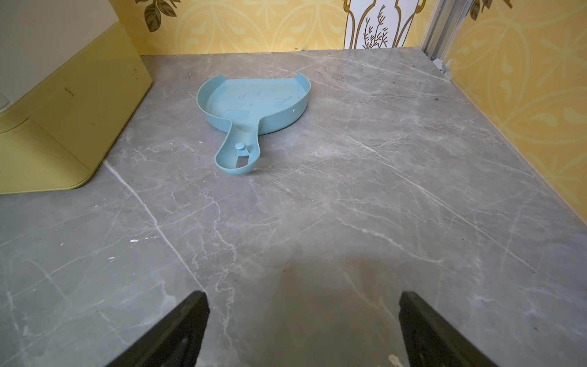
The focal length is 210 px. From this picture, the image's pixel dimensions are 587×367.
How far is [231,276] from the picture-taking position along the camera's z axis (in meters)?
0.152

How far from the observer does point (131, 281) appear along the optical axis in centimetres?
15.0

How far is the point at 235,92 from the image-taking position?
0.955ft

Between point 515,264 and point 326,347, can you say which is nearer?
point 326,347

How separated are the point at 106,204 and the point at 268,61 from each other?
29.9cm

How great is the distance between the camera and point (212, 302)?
0.142m

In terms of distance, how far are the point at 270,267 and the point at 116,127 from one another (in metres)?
0.239

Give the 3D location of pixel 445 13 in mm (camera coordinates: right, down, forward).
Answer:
(271, -294, 380)

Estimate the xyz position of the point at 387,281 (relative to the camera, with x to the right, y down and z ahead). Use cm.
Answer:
(6.4, 6.6, 15.0)

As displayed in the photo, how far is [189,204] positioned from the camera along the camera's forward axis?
0.619 ft

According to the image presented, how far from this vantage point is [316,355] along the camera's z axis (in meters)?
0.126

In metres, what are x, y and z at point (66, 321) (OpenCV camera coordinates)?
(-0.153, 0.084, 0.136)

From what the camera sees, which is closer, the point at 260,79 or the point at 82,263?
the point at 82,263

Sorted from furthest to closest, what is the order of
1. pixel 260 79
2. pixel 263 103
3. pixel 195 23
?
pixel 195 23, pixel 260 79, pixel 263 103

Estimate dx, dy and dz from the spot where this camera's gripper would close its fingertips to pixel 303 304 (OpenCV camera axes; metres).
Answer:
(0.002, 0.026, 0.046)

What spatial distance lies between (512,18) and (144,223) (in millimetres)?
502

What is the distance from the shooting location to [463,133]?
251 mm

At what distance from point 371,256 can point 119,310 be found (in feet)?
0.595

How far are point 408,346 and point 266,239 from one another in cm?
11.1

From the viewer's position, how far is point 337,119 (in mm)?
263

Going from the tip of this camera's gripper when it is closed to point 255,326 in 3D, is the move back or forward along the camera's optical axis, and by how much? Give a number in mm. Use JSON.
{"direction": "forward", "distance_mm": 39}

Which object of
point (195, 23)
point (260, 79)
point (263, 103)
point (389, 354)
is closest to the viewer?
point (389, 354)

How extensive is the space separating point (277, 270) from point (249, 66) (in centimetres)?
31.8

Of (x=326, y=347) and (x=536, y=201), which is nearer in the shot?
(x=326, y=347)

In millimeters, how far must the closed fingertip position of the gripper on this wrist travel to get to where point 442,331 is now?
55

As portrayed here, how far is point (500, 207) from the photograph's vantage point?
189 mm

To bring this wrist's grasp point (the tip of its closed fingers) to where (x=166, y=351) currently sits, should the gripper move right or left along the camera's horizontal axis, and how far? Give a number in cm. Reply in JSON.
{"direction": "left", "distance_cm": 4.7}
